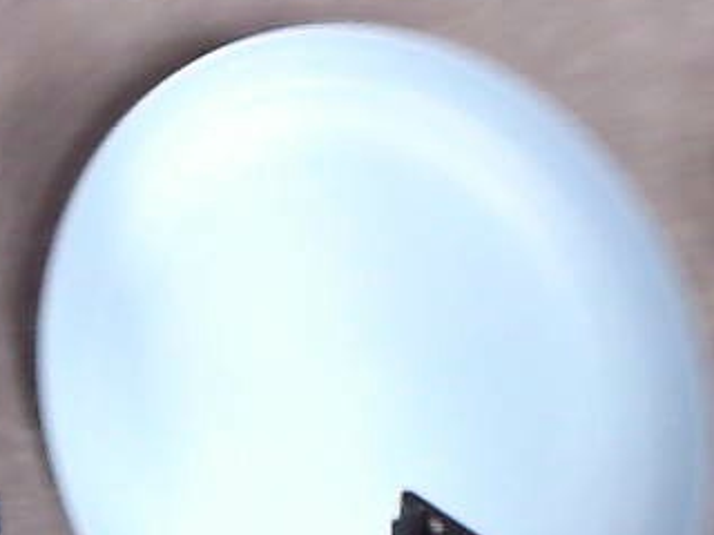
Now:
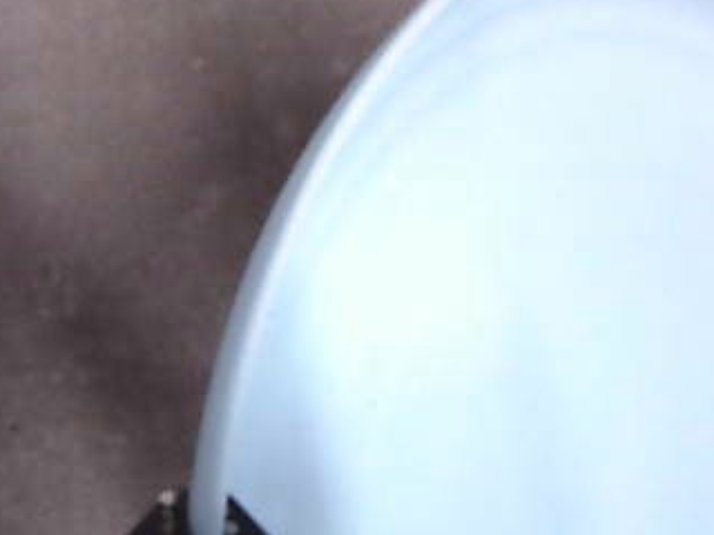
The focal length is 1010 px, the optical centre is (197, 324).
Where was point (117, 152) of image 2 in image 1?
[43, 62]
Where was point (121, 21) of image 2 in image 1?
out of view
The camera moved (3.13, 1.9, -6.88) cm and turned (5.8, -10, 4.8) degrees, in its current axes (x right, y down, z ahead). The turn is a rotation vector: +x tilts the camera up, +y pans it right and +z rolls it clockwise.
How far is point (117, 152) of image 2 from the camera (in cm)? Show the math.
In image 1: (43, 62)
Lens distortion: small
With the camera's turn undone = (43, 62) rotated by (-5.8, 10, -4.8) degrees = (205, 177)
Parallax in x = 205 - 117 = 88 px
Pixels from centre = 205 - 197 = 8 px
Depth = (focal length · move right - pixels from centre · move ahead) / parallax = (1010 · 3.13 - 8 · (-6.88)) / 88 = (3161.3 - (-55.04)) / 88 = 3216.34 / 88 = 36.5 cm
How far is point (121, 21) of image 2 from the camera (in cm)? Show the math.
In image 1: out of view, so can't triangulate
Depth by eye ≈ 38.0 cm
